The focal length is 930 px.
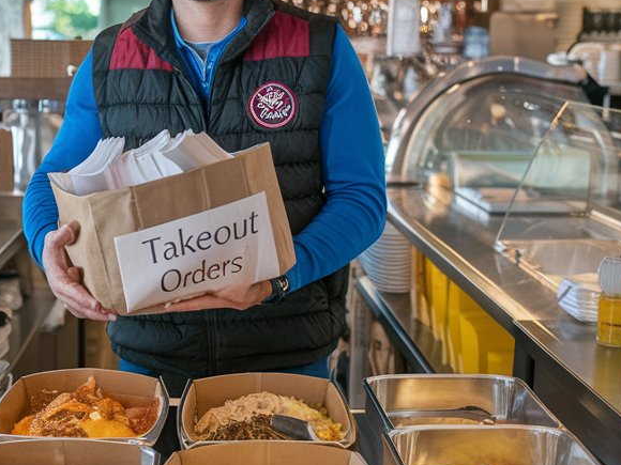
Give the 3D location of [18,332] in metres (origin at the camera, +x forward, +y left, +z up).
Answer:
(3.77, 1.20, -0.42)

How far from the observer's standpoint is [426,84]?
13.0 ft

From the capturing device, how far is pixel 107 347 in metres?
4.32

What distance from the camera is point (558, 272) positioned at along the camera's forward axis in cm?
270

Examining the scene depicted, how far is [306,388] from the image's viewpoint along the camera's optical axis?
1622 millimetres

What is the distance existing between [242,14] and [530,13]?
10.5 meters

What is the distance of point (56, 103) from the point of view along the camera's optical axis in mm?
4543

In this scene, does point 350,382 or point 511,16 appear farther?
point 511,16

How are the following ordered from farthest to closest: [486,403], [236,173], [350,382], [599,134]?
[350,382], [599,134], [486,403], [236,173]

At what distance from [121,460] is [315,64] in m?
0.90

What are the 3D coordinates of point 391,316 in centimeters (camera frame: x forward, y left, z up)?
(355, -30, -31)

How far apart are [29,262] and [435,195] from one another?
1831 mm

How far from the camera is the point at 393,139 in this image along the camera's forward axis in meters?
4.16

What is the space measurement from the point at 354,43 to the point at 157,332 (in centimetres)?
964

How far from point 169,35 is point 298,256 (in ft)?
1.80

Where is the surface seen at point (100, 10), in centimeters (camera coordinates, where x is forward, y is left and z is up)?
(2446, 569, 602)

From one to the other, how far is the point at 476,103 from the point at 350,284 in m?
0.96

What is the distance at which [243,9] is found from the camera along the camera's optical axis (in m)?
1.95

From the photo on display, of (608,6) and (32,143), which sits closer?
(32,143)

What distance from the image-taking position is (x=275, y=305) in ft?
6.45

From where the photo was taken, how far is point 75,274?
1.43 meters

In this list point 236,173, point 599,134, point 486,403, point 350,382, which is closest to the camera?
point 236,173

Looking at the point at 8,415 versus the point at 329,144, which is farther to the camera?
the point at 329,144
